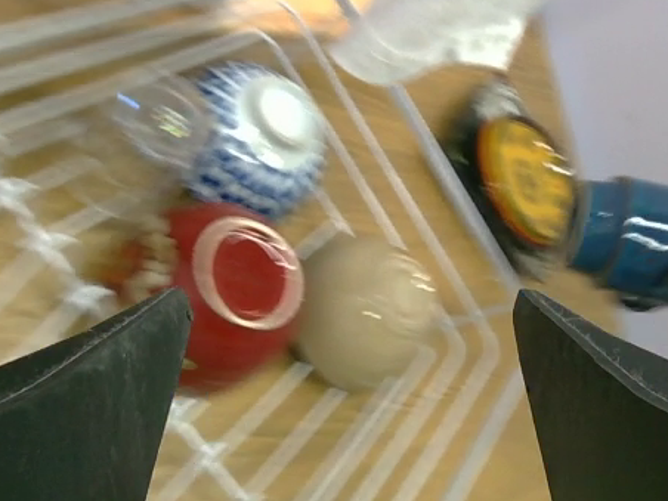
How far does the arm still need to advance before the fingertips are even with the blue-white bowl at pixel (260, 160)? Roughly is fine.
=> 0.18 m
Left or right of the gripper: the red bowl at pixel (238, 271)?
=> left
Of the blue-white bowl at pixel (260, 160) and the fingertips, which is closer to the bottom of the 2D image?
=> the fingertips
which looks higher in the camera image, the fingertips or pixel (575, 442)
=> the fingertips
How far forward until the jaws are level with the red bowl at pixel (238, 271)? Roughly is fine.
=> 0.10 m
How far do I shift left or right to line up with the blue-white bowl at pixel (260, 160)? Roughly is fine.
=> 0.06 m left
